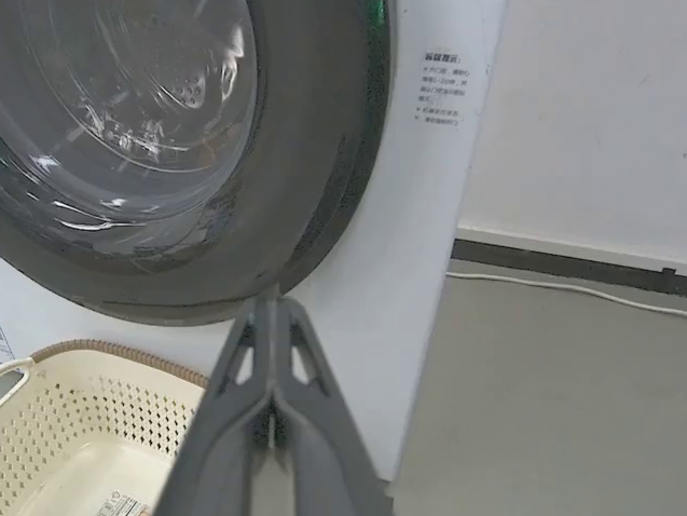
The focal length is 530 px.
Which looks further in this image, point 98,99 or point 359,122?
point 98,99

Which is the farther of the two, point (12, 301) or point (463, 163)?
point (12, 301)

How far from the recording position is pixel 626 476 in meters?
0.69

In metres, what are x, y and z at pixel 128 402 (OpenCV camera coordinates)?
(-0.262, 0.177, 0.611)

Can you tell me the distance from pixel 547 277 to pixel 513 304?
0.11 meters

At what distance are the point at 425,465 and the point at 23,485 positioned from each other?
0.49 meters

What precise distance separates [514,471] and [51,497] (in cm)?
56.9

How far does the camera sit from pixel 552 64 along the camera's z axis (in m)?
0.86

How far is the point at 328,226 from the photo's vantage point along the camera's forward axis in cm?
38.8

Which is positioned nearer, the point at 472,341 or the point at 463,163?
the point at 463,163

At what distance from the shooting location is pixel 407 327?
1.595 feet

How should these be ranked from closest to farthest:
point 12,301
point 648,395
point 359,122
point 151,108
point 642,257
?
point 359,122 < point 151,108 < point 12,301 < point 648,395 < point 642,257

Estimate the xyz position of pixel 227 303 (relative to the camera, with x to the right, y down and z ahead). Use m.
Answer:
(-0.104, 0.041, 0.461)

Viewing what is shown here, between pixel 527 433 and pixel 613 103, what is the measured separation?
50.9 centimetres

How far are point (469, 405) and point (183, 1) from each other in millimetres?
622

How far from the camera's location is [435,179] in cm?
40.6

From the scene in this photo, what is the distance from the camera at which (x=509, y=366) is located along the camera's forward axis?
2.751ft

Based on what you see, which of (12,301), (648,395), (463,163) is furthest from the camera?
(648,395)

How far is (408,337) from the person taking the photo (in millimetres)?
491

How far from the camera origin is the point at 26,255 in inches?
19.62

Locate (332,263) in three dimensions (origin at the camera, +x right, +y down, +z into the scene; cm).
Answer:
(-1.0, 0.5, 46.6)

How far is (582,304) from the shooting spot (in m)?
0.97

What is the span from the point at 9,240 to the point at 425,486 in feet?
1.82
